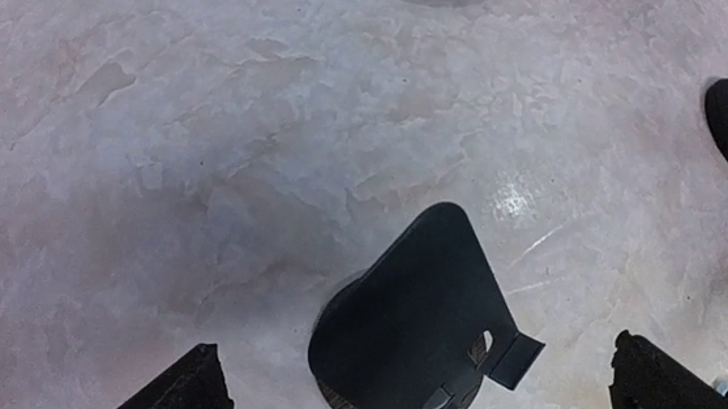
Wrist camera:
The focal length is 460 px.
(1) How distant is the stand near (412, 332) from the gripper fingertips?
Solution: The stand near (412, 332) is located 4.3 centimetres from the end effector's fingertips.
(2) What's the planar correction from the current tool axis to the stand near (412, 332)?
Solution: To center the stand near (412, 332) on the tool axis, the gripper moves 0.1 centimetres left and 2.6 centimetres down.
